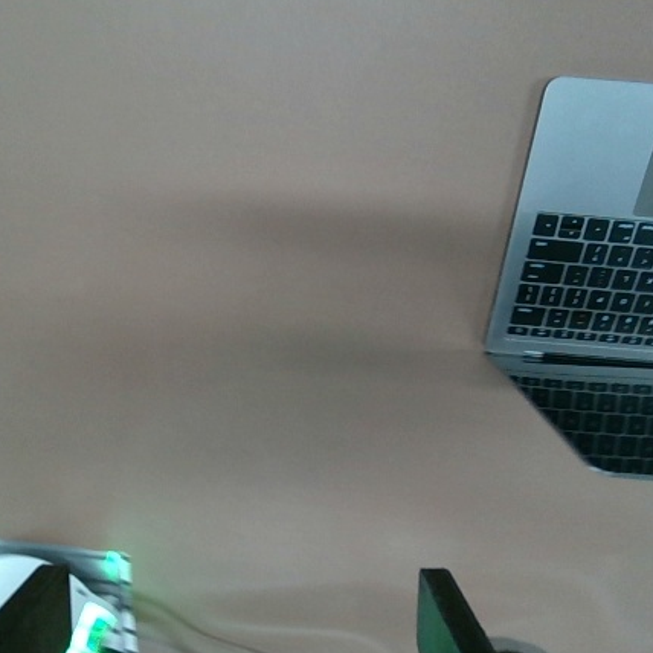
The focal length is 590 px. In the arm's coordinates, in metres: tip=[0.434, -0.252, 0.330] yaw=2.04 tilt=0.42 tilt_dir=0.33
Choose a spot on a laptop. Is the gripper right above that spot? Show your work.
Laptop: pixel (630, 315)
Where the gripper would land: (293, 227)
Gap right in the picture ≈ 0.269 m
Gap up in the picture ≈ -0.069 m
Picture right, in the arm's axes = (cos(yaw), sin(yaw)) = (cos(2.04), sin(2.04)) = (-0.452, 0.892)
Picture up, in the arm's axes = (-sin(yaw), cos(yaw)) = (-0.892, -0.452)
Move = gap right × picture right + gap up × picture up = 0.269 × (-0.452, 0.892) + (-0.069) × (-0.892, -0.452) = (-0.060, 0.271) m
Goal = tip + move = (0.434, -0.252) + (-0.060, 0.271) = (0.374, 0.019) m
Distance to move = √((-0.060)² + 0.271²) = 0.278 m
Lined up (within 0.02 m)? 0.278 ≥ 0.02, so no
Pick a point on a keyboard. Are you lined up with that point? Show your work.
Keyboard: pixel (603, 279)
Where the gripper would land: (293, 227)
Gap right in the picture ≈ 0.240 m
Gap up in the picture ≈ -0.040 m
Picture right, in the arm's axes = (cos(yaw), sin(yaw)) = (cos(2.04), sin(2.04)) = (-0.452, 0.892)
Picture up, in the arm's axes = (-sin(yaw), cos(yaw)) = (-0.892, -0.452)
Move = gap right × picture right + gap up × picture up = 0.240 × (-0.452, 0.892) + (-0.040) × (-0.892, -0.452) = (-0.073, 0.232) m
Goal = tip + move = (0.434, -0.252) + (-0.073, 0.232) = (0.361, -0.020) m
Distance to move = √((-0.073)² + 0.232²) = 0.243 m
Lined up (within 0.02 m)? 0.243 ≥ 0.02, so no
